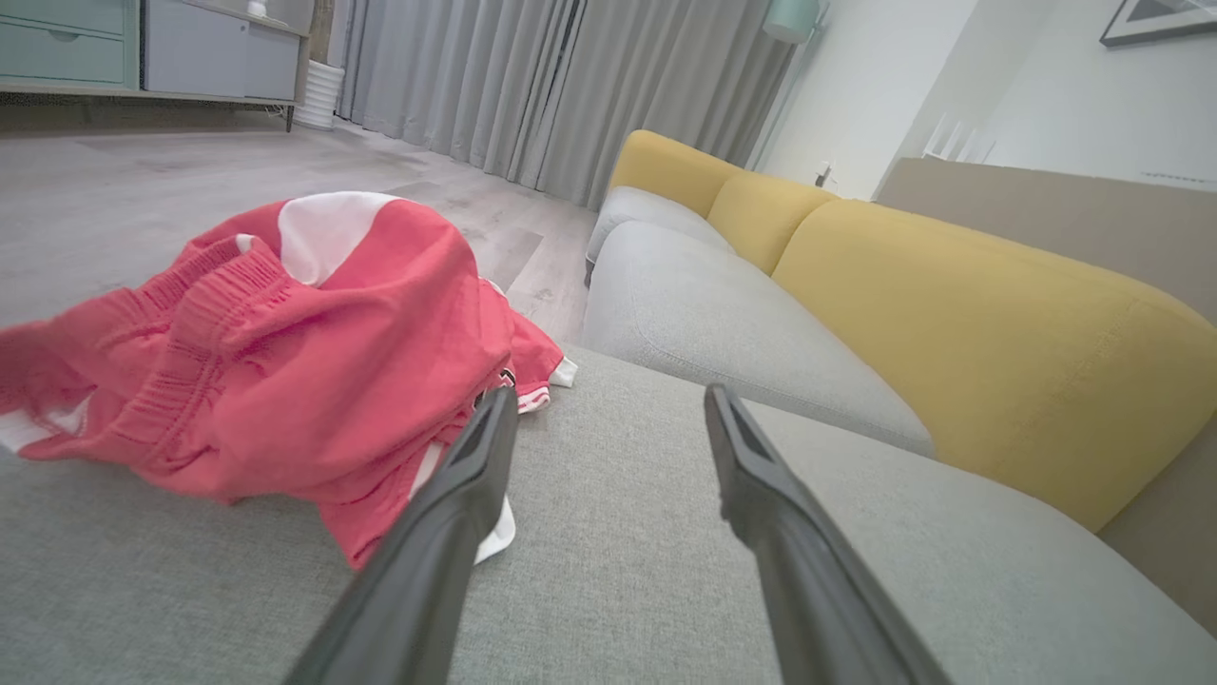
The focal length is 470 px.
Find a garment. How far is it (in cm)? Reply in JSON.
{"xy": [286, 361], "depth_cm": 15.8}
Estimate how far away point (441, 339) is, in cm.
19.9
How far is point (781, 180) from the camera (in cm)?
203.5
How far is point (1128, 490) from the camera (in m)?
0.708
